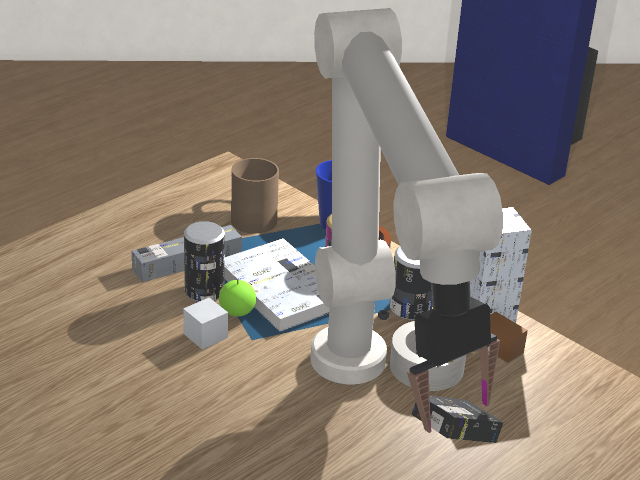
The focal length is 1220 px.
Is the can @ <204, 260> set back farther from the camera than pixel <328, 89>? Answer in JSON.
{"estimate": false}
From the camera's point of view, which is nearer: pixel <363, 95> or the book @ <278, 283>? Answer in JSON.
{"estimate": "pixel <363, 95>"}
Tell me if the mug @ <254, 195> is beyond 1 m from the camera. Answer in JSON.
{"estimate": true}
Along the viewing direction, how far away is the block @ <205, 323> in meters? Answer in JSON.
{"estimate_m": 1.89}
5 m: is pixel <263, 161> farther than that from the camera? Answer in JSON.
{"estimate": false}
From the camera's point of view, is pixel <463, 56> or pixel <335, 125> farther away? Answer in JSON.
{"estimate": "pixel <463, 56>"}
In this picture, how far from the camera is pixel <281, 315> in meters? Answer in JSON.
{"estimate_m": 1.96}
